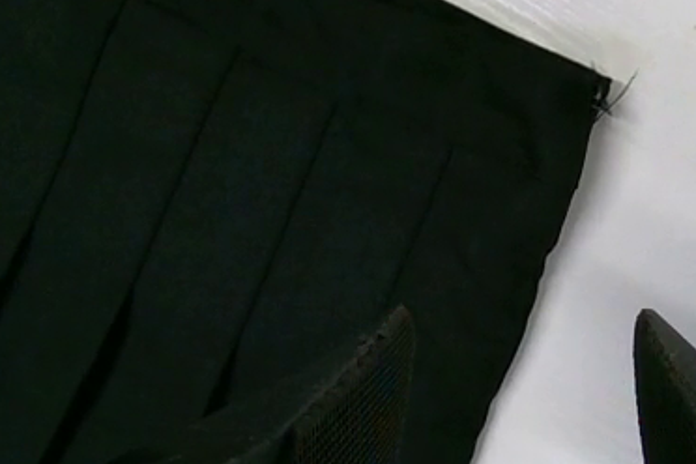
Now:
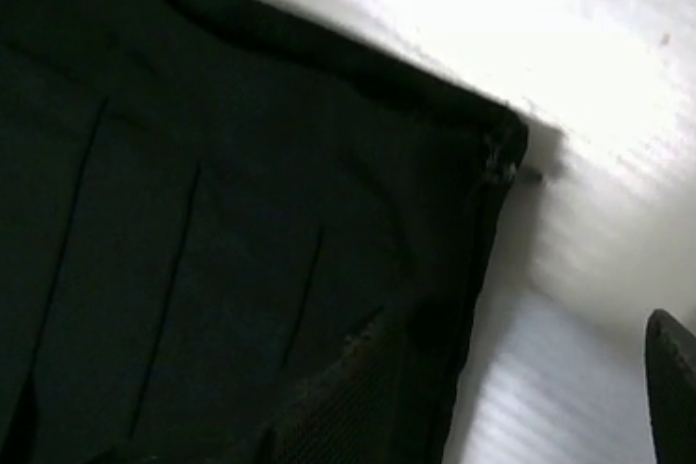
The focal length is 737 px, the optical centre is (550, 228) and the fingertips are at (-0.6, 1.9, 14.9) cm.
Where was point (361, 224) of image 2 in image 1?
[487, 143]
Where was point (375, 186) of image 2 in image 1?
[506, 113]
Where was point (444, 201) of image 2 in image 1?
[562, 123]
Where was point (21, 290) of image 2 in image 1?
[129, 212]
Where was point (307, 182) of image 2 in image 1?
[440, 112]
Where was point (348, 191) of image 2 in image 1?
[480, 118]
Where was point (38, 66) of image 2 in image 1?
[172, 19]
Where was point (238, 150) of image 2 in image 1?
[377, 88]
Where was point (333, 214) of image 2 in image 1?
[461, 136]
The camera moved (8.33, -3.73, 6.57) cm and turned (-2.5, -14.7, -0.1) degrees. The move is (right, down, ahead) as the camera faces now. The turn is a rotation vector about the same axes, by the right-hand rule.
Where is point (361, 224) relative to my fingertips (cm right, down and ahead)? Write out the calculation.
In image 1: (487, 143)
Lens distortion: small
Without the rotation = (487, 143) rotated by (2.5, 14.7, 0.1) degrees = (678, 109)
Shift in x = 678 − 361 = 317 px
Pixels from centre = 678 − 550 = 128 px
Depth = (focal length × move right − pixels from centre × move ahead) / shift = (737 × 8.33 − 128 × 6.57) / 317 = (6139.21 − 840.96) / 317 = 5298.25 / 317 = 16.7 cm
Right of the camera = (x − centre x) × depth / focal length = (361 − 550) × 16.7 / 737 = -4.3 cm
Down from the camera = (y − centre y) × depth / focal length = (224 − 228) × 16.7 / 737 = -0.1 cm
From the fingertips = (right, down, depth) − fingertips = (-4.3, -0.1, 16.7) − (-0.6, 1.9, 14.9) = (-3.7, -2.0, 1.8) cm
Between the fingers? no
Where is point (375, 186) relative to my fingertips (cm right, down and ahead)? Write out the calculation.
In image 1: (506, 113)
Lens distortion: small
Without the rotation = (506, 113) rotated by (2.5, 14.7, 0.1) degrees = (698, 77)
Shift in x = 698 − 375 = 323 px
Pixels from centre = 698 − 550 = 148 px
Depth = (focal length × move right − pixels from centre × move ahead) / shift = (737 × 8.33 − 148 × 6.57) / 323 = (6139.21 − 972.36) / 323 = 5166.85 / 323 = 16.0 cm
Right of the camera = (x − centre x) × depth / focal length = (375 − 550) × 16.0 / 737 = -3.8 cm
Down from the camera = (y − centre y) × depth / focal length = (186 − 228) × 16.0 / 737 = -0.9 cm
From the fingertips = (right, down, depth) − fingertips = (-3.8, -0.9, 16.0) − (-0.6, 1.9, 14.9) = (-3.2, -2.8, 1.1) cm
Between the fingers? no
